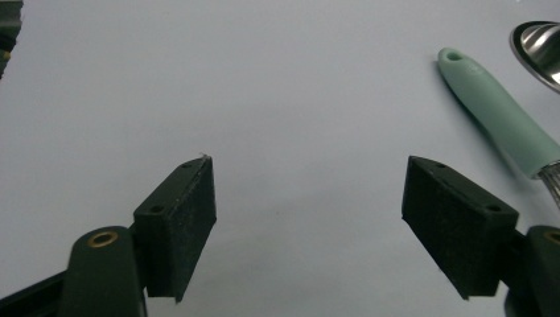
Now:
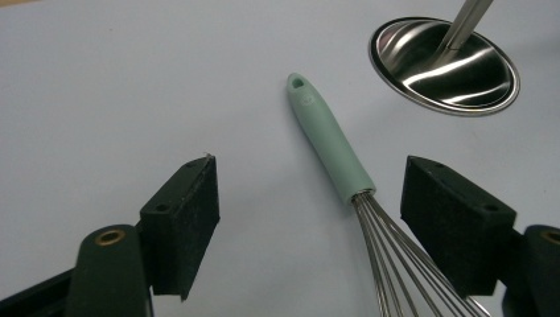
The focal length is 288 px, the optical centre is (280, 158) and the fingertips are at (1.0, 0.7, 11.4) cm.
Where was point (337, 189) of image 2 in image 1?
[507, 162]
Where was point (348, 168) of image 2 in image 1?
[534, 138]
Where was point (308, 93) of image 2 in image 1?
[472, 64]
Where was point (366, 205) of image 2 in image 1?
[557, 177]
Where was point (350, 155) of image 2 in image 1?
[532, 127]
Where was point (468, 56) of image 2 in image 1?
out of view
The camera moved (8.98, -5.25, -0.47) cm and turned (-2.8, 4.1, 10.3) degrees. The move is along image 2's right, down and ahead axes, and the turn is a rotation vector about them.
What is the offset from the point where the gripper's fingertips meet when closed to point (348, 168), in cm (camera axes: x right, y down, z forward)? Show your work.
Match in image 1: (534, 138)
Lens distortion: small
With the camera's turn undone = (534, 138) rotated by (2.8, -4.1, -10.3) degrees = (493, 84)
Parallax in x = 493 - 348 = 145 px
Pixels from centre = 493 - 280 = 213 px
Depth = (focal length * move right - pixels from centre * move ahead) / parallax = (288 * 8.98 - 213 * (-0.47)) / 145 = (2586.24 - (-100.11)) / 145 = 2686.35 / 145 = 18.5 cm
Right of the camera = (x - centre x) * depth / focal length = (348 - 280) * 18.5 / 288 = 4.4 cm
Down from the camera = (y - centre y) * depth / focal length = (168 - 158) * 18.5 / 288 = 0.6 cm
From the fingertips = (right, down, depth) - fingertips = (4.4, 0.6, 18.5) - (1.0, 0.7, 11.4) = (3.4, -0.1, 7.1) cm
Is that point where the fingertips would close? no
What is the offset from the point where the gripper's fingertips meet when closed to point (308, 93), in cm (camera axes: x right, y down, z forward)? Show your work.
Match in image 1: (472, 64)
Lens distortion: small
With the camera's turn undone = (472, 64) rotated by (2.8, -4.1, -10.3) degrees = (427, 22)
Parallax in x = 427 - 308 = 119 px
Pixels from centre = 427 - 280 = 147 px
Depth = (focal length * move right - pixels from centre * move ahead) / parallax = (288 * 8.98 - 147 * (-0.47)) / 119 = (2586.24 - (-69.09)) / 119 = 2655.33 / 119 = 22.3 cm
Right of the camera = (x - centre x) * depth / focal length = (308 - 280) * 22.3 / 288 = 2.2 cm
Down from the camera = (y - centre y) * depth / focal length = (93 - 158) * 22.3 / 288 = -5.0 cm
From the fingertips = (right, down, depth) - fingertips = (2.2, -5.0, 22.3) - (1.0, 0.7, 11.4) = (1.2, -5.7, 10.9) cm
Is that point where the fingertips would close? no
